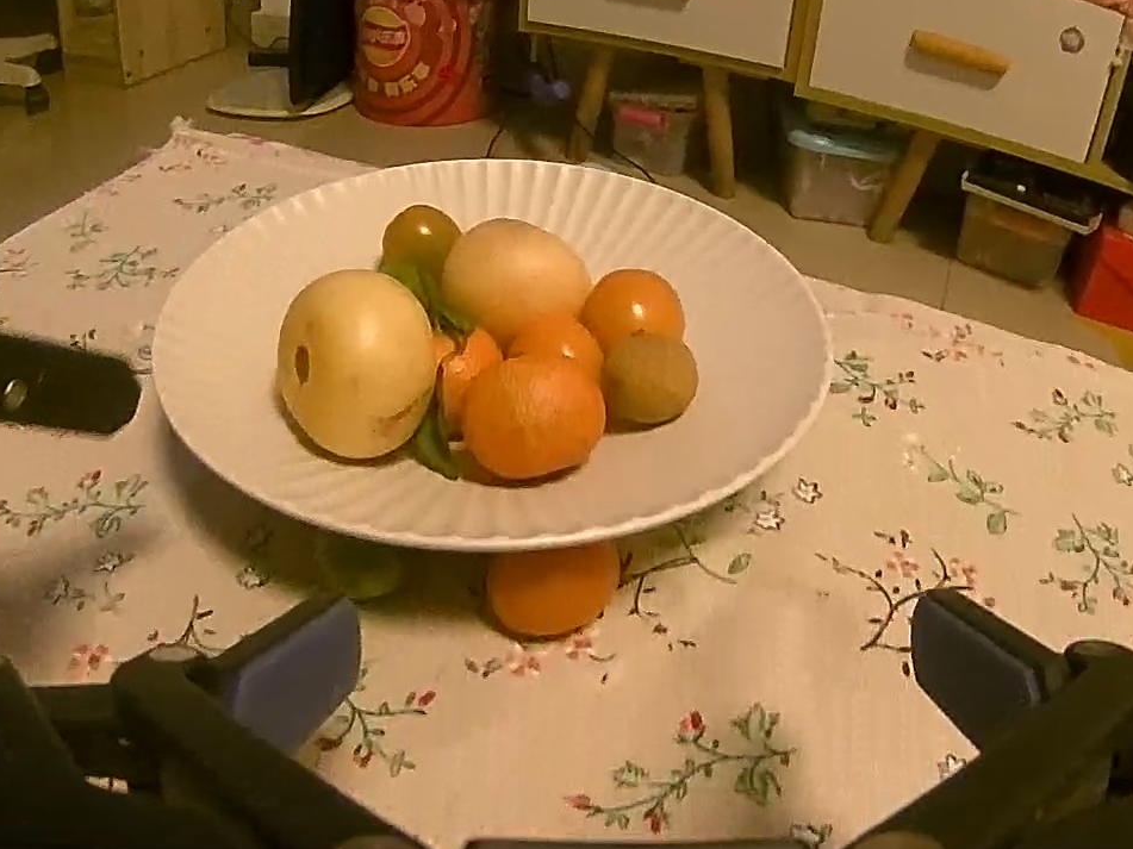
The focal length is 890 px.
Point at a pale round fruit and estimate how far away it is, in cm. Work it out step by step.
Location: (354, 336)
Opposite edges: (352, 458), (362, 271)
Size in pixels = √((362 − 352)² + (458 − 271)²) = 187 px
Physical size ≈ 5.0 cm
Depth = focal length × physical size / size in pixels = 890 × 5.0 / 187 = 23.8 cm
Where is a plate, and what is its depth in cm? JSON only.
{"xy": [758, 331], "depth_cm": 29.5}
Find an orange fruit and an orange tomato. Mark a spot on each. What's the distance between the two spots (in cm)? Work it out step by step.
Orange fruit: pixel (533, 411), depth ≈ 22.8 cm
Orange tomato: pixel (626, 304), depth ≈ 28.1 cm
Difference in the image plane ≈ 4.0 cm
Depth difference = 28.1 − 22.8 = 5.3 cm
Distance = √(difference in the image plane² + depth difference²) = √(4.0² + 5.3²) = 6.6 cm
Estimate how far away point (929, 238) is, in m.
1.180
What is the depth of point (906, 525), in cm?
26.8
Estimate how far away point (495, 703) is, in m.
0.209
